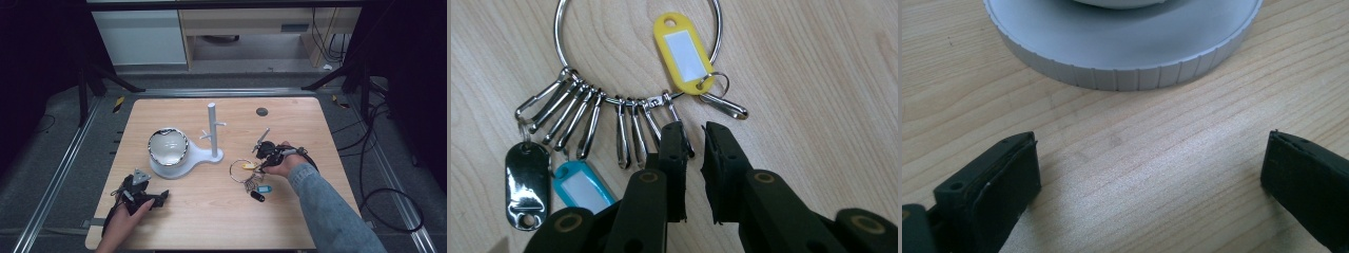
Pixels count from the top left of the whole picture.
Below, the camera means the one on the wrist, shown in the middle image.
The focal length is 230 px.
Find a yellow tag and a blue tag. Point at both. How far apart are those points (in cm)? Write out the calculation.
Yellow tag: at (683, 56), depth ≈ 11.9 cm
Blue tag: at (580, 187), depth ≈ 11.8 cm
Gap across the image ≈ 8.6 cm
Depth gap = 11.9 - 11.8 = 0.1 cm
Distance = sqrt(gap across the image^2 + depth gap^2) = sqrt(8.6^2 + 0.1^2) = 8.6 cm
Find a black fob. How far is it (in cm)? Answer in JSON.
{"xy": [527, 184], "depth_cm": 11.7}
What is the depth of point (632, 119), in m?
0.123
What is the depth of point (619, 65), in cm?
12.3
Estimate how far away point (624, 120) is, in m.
0.123
